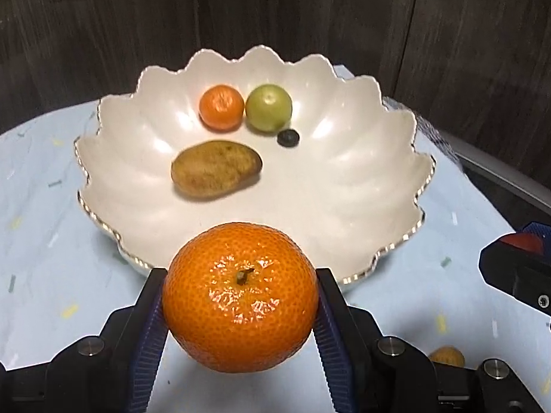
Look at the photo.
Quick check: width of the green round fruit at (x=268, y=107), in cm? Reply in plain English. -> The green round fruit at (x=268, y=107) measures 4.6 centimeters across.
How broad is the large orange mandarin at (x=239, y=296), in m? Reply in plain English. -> Side to side, the width of the large orange mandarin at (x=239, y=296) is about 0.044 meters.
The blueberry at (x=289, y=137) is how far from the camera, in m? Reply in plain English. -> In camera coordinates, the blueberry at (x=289, y=137) has a depth of 0.357 meters.
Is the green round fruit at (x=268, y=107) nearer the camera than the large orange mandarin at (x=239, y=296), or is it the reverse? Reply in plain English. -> Between the large orange mandarin at (x=239, y=296) and the green round fruit at (x=268, y=107), the nearer to the camera turns out to be the large orange mandarin.
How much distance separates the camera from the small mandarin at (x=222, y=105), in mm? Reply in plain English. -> From where the picture was taken, the small mandarin at (x=222, y=105) is about 356 millimeters away.
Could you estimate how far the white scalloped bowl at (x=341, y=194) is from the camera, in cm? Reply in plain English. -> The white scalloped bowl at (x=341, y=194) is at a depth of 31.8 centimeters.
